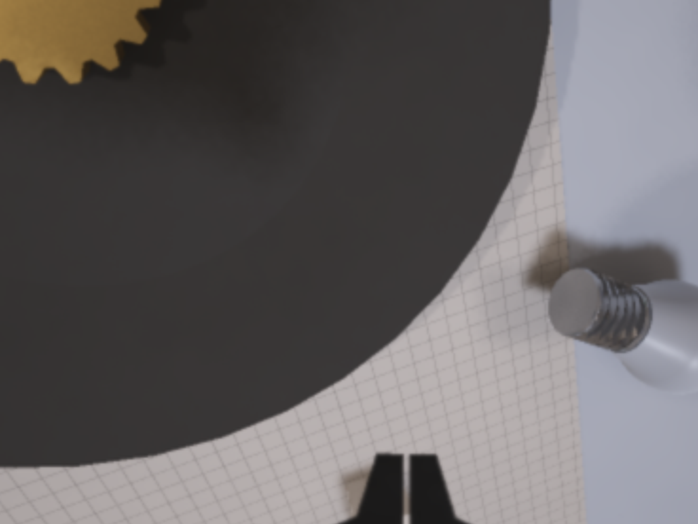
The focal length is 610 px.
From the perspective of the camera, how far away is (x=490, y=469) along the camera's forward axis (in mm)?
279

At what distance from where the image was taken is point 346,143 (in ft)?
0.604

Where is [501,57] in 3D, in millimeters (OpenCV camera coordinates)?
(44, -58, 167)

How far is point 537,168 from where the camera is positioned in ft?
0.686

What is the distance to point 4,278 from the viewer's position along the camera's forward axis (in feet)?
0.602

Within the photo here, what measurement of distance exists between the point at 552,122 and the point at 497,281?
0.063 metres

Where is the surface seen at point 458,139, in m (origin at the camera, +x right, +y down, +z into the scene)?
(0.033, -0.037, 0.179)

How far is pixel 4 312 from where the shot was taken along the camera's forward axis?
185 millimetres

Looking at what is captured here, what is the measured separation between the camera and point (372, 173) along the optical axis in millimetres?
187

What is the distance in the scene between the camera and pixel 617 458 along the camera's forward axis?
29.9 cm

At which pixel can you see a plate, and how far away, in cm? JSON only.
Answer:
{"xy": [171, 169], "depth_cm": 17.9}

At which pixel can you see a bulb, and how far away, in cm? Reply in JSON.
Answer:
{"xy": [647, 327], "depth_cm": 21.1}

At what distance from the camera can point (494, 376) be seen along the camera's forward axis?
0.252m
